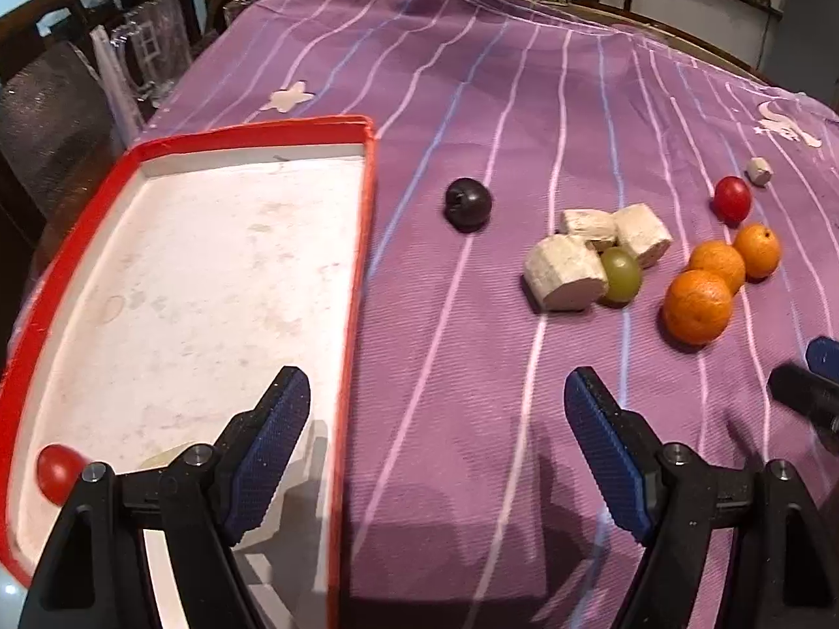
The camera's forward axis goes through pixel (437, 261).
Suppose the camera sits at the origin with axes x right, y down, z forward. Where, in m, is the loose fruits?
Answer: (0.119, 0.019, 0.155)
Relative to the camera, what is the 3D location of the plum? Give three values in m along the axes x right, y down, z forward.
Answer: (0.015, -0.032, 0.211)
